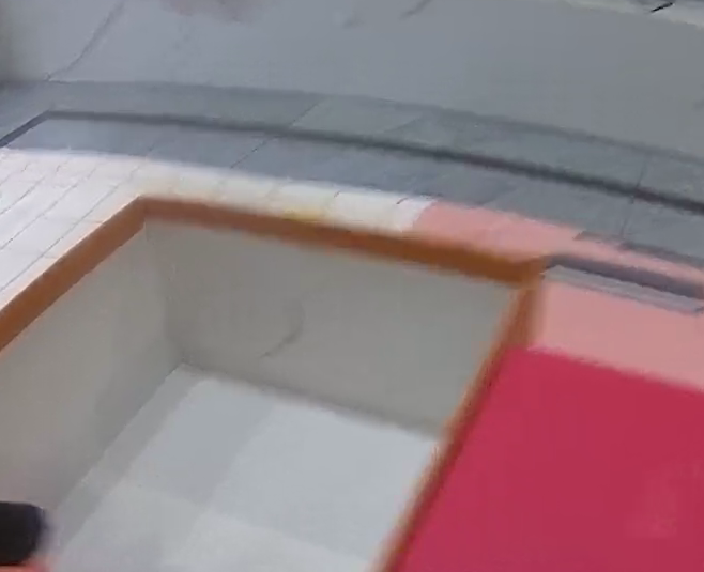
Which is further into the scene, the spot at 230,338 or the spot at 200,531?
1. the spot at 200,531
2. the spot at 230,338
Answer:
2
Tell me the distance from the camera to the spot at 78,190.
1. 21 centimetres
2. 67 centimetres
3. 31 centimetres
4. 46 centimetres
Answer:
2
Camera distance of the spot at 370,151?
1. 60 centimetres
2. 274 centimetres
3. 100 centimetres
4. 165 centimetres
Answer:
4
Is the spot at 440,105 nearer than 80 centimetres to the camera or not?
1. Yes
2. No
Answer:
2
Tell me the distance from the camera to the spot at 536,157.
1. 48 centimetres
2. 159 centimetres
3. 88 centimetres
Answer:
2
